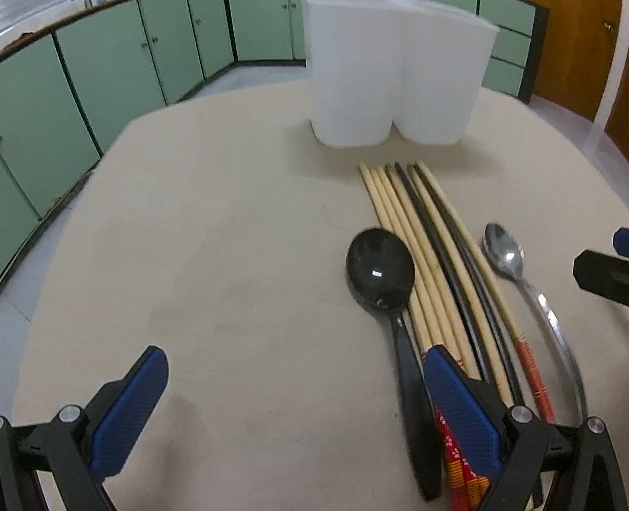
checking depth order, the black spoon near [380, 270] or the spot at [523, 68] nearer the camera?
Answer: the black spoon near [380, 270]
checking depth order, the spot at [151, 79] or the spot at [78, 240] nearer the camera?
Answer: the spot at [78, 240]
checking depth order, the spot at [471, 255] or the spot at [357, 478] nearer the camera?
Answer: the spot at [357, 478]
